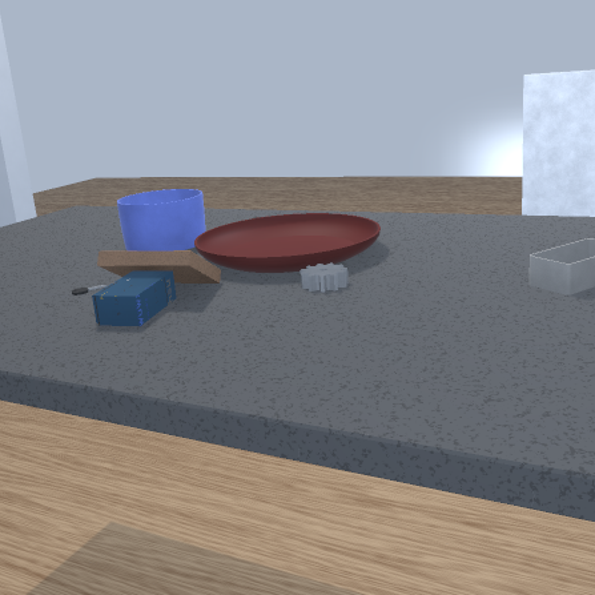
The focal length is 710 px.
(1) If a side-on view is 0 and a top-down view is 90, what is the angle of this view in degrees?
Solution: 18
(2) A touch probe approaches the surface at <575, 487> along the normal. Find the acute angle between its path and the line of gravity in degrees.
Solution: 90
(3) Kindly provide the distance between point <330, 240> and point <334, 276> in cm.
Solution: 21.7
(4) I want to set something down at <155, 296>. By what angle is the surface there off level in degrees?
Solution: 90
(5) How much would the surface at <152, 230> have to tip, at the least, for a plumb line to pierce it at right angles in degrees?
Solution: 87
